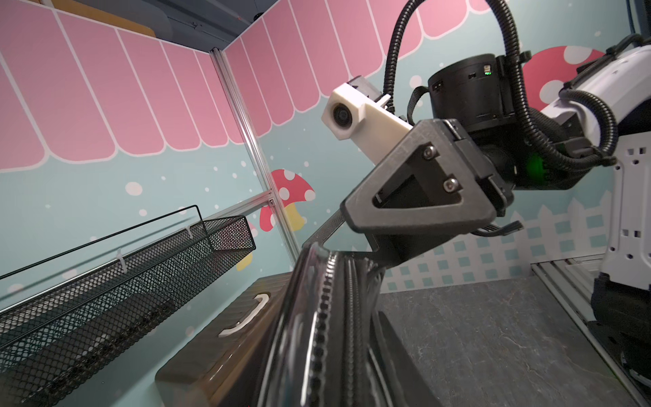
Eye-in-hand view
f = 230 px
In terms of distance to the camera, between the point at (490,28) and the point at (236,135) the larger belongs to the point at (236,135).
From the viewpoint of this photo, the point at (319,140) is 30.1 inches away.
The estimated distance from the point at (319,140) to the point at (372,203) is 26.7 inches.
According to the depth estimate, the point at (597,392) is 13.5 inches from the camera.
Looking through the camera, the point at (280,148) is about 32.7 inches away.
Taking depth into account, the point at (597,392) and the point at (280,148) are 34.6 inches apart.
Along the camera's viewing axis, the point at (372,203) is 4.4 inches out.
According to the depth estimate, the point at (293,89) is 29.7 inches from the camera.
